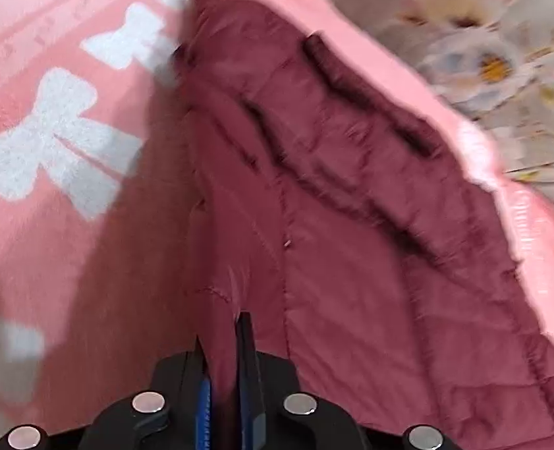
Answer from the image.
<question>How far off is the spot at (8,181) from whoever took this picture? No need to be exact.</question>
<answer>18 centimeters</answer>
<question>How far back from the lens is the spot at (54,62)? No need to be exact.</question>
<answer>24 centimeters</answer>
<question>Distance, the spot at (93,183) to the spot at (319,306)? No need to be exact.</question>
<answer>15 centimeters</answer>
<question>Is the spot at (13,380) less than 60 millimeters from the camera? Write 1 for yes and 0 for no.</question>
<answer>0</answer>
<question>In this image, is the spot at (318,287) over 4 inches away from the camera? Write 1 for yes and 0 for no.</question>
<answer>1</answer>
